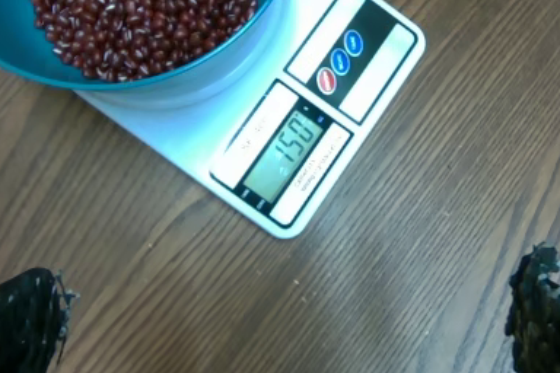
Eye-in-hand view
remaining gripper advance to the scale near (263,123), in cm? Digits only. 17.3
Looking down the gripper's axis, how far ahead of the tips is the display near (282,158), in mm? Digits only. 164
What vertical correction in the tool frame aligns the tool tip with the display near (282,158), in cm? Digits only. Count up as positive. -6.1
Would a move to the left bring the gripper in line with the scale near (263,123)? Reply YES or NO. YES.
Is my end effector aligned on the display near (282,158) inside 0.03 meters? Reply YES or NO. NO.
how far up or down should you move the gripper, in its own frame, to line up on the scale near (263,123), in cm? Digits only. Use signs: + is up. -4.3
